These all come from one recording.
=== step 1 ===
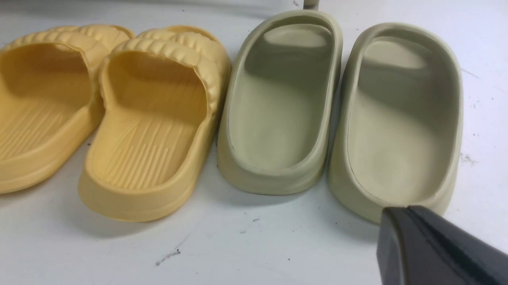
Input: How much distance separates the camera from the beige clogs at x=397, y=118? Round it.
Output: Approx. 30 cm.
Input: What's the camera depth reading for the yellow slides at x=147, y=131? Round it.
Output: Approx. 30 cm.
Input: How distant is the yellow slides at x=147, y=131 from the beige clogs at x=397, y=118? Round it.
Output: Approx. 21 cm.
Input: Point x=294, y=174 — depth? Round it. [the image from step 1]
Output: Approx. 26 cm.
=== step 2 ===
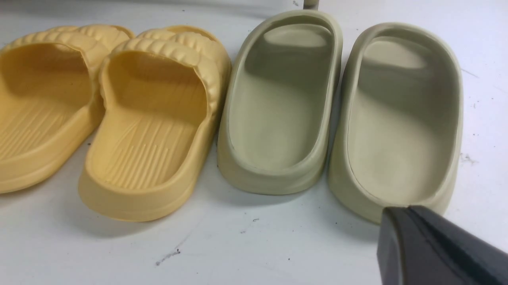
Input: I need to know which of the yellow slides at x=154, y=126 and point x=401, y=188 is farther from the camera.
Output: The yellow slides at x=154, y=126.
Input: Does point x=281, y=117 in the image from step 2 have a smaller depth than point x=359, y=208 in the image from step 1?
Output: No.
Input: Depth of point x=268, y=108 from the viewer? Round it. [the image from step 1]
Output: Approx. 32 cm.
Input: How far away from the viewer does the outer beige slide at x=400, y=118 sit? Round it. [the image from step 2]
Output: Approx. 30 cm.
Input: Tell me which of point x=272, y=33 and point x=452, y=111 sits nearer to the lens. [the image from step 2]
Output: Point x=452, y=111.
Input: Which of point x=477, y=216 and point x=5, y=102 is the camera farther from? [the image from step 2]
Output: Point x=5, y=102.
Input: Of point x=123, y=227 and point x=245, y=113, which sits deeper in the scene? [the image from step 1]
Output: Point x=245, y=113.
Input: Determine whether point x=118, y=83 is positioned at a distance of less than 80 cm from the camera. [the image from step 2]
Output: Yes.
